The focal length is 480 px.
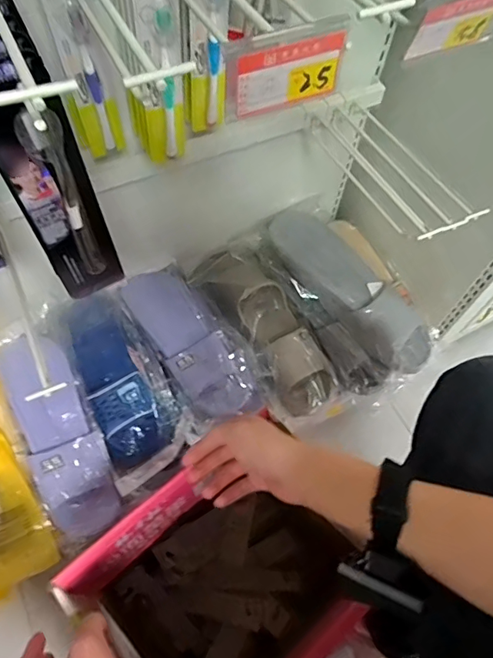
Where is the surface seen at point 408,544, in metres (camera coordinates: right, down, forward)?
(0.124, 0.166, 0.373)

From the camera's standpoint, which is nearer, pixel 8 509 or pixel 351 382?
pixel 8 509

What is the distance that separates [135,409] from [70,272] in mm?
378

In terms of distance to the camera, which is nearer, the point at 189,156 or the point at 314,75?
the point at 314,75

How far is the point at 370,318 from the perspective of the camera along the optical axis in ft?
2.809

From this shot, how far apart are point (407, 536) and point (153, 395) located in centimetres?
52.1

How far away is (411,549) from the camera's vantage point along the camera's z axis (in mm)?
371

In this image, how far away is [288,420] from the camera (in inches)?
34.63

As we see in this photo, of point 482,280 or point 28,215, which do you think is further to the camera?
point 482,280

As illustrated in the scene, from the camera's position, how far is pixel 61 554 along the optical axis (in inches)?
28.49

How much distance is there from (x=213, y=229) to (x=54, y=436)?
0.482 m

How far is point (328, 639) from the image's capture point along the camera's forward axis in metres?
0.503

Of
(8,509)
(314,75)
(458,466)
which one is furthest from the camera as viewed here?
(8,509)

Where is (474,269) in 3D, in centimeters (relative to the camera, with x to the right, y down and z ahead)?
(47.9, -12.4, 101.7)

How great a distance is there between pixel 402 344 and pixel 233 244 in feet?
1.270

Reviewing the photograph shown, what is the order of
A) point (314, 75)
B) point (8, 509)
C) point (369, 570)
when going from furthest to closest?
point (8, 509), point (369, 570), point (314, 75)

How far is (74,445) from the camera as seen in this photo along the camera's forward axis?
2.477 ft

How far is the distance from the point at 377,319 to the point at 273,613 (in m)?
0.522

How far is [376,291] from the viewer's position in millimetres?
907

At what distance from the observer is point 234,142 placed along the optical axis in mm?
809

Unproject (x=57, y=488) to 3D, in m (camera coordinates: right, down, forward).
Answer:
(-0.286, 0.241, 0.730)

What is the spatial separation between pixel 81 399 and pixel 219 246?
411 mm

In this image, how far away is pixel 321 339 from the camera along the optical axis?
929 millimetres
